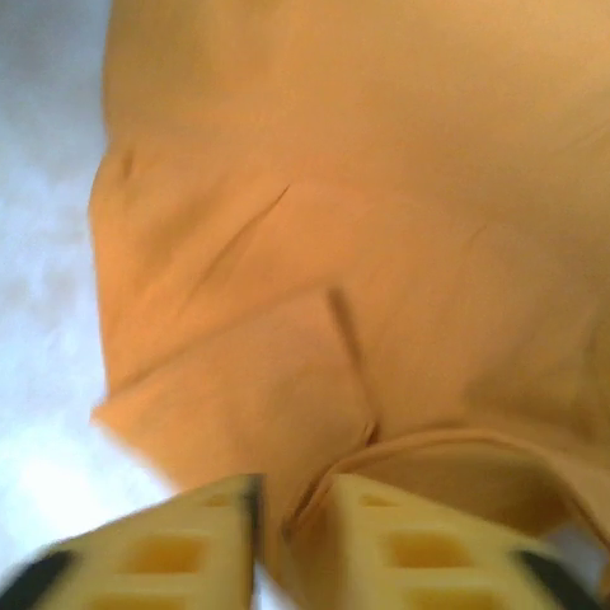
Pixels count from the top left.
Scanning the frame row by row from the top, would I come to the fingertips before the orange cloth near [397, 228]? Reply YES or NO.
NO
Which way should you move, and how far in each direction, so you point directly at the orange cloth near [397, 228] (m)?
0.034 to the right, 0.025 up
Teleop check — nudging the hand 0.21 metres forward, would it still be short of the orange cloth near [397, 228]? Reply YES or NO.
NO
